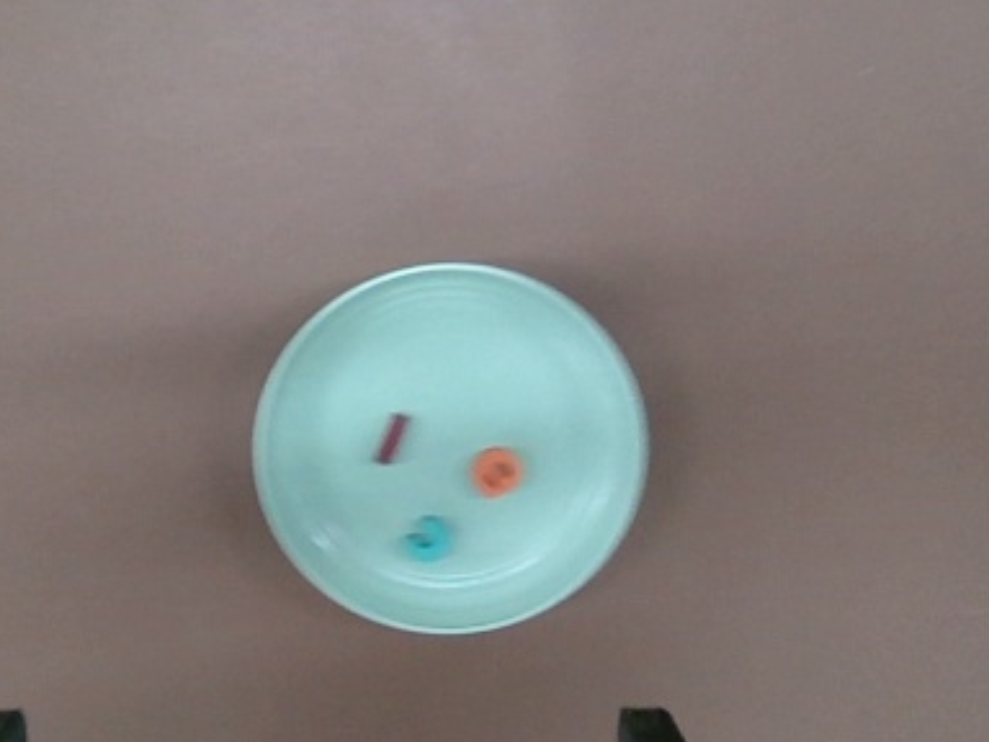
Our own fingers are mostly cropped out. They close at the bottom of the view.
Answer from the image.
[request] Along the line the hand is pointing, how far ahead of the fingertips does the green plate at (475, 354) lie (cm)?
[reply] 35.7
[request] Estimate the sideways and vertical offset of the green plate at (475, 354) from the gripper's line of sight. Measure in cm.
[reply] right: 5.4; up: 3.1
